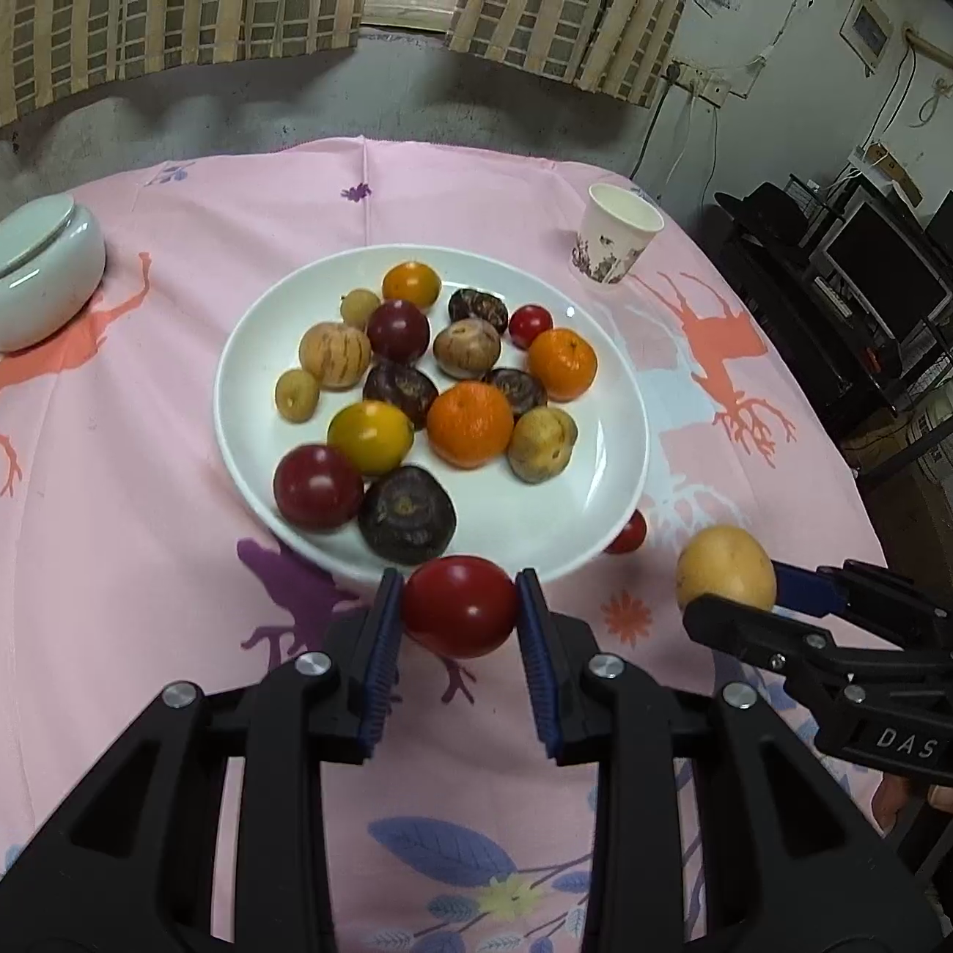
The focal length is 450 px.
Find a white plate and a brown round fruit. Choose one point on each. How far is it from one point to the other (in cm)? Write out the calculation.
White plate: pixel (549, 527), depth ≈ 24.2 cm
Brown round fruit: pixel (467, 349), depth ≈ 25.7 cm
Difference across the image ≈ 11.1 cm
Depth difference = 25.7 − 24.2 = 1.5 cm
Distance = √(difference across the image² + depth difference²) = √(11.1² + 1.5²) = 11.2 cm
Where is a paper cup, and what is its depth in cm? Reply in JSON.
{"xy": [622, 223], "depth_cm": 30.8}
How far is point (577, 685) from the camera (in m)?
0.077
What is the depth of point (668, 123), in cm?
81.0
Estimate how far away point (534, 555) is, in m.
0.227
